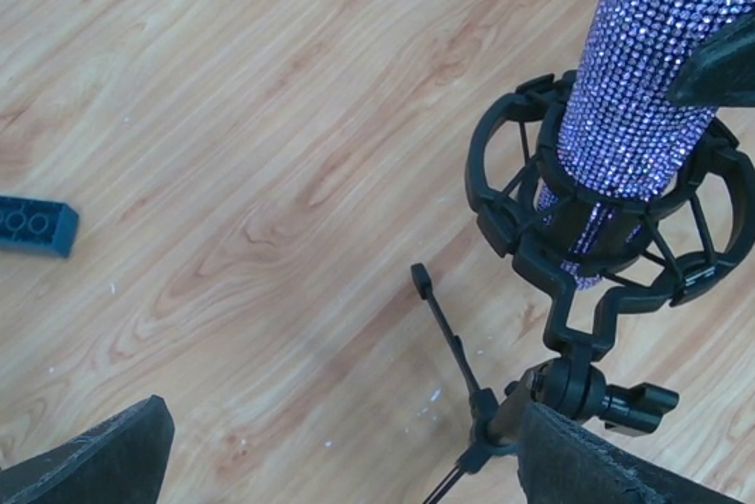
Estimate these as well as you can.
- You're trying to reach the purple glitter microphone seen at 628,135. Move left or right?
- Right
